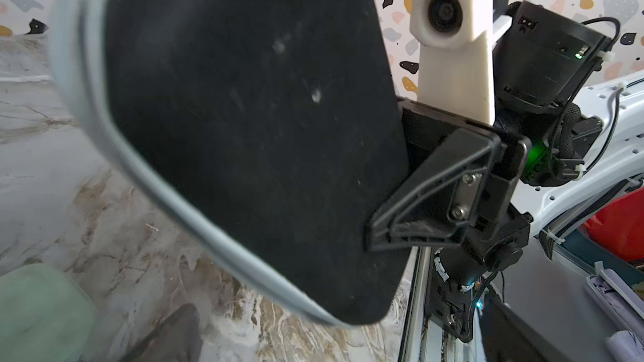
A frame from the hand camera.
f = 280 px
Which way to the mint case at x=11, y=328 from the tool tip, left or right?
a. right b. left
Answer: b
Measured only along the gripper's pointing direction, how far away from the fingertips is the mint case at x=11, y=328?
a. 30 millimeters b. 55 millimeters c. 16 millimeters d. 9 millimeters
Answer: b
